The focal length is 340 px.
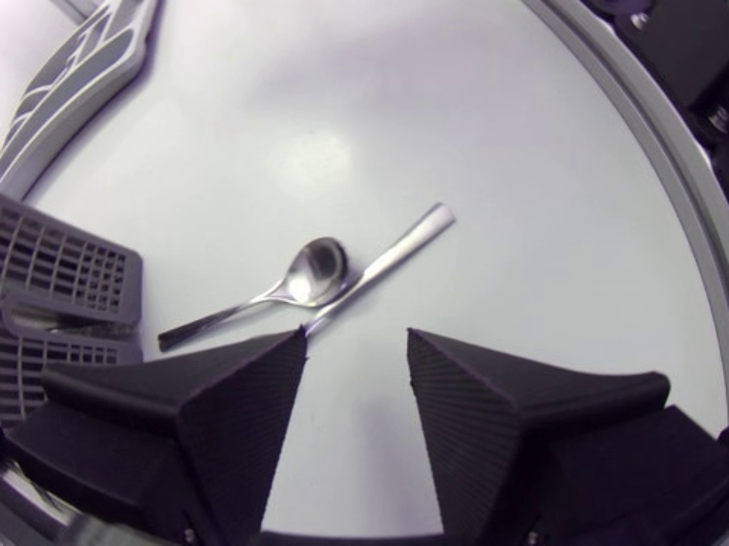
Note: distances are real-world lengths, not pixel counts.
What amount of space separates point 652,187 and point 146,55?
45.1 cm

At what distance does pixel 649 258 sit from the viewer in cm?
12.1

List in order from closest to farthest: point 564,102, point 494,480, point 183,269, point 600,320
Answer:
point 494,480 → point 600,320 → point 564,102 → point 183,269

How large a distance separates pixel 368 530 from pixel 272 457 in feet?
0.29

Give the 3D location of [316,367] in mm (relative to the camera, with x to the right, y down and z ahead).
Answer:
(-21, 43, 150)

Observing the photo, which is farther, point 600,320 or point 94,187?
point 94,187

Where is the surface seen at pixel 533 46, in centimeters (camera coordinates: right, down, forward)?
(10.3, -13.4, 15.5)

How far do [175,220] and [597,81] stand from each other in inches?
10.55

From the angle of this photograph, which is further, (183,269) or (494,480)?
(183,269)

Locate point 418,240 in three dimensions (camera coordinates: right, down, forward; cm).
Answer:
(2.4, -1.4, 15.1)

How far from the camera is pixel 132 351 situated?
17.0 cm

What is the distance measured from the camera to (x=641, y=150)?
0.13 m

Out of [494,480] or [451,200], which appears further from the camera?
[451,200]

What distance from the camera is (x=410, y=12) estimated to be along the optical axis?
181mm

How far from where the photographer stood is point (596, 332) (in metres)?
0.12

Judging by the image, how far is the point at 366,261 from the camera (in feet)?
0.51

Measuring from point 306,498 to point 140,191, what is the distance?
0.23 metres

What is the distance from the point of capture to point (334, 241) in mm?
144

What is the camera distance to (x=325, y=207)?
0.543ft

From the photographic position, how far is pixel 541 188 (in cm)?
14.1

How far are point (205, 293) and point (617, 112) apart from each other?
24.8cm

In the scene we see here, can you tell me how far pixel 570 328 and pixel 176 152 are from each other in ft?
0.84

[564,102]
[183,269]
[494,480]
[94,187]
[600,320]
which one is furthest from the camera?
[94,187]
